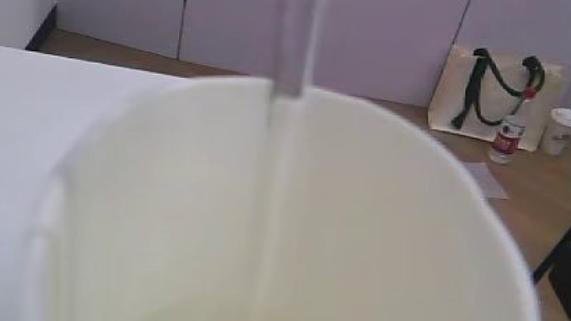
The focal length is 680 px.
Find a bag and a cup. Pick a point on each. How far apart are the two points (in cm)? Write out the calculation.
Bag: at (480, 89), depth: about 203.3 cm
Cup: at (566, 121), depth: about 202.5 cm
Offset in the image plane: about 26.6 cm
Depth offset = 203.3 - 202.5 = 0.8 cm
Distance = sqrt(offset in the image plane^2 + depth offset^2) = sqrt(26.6^2 + 0.8^2) = 26.6 cm
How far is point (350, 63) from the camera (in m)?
2.077
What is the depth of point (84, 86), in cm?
45.3
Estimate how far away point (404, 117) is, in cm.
210.8
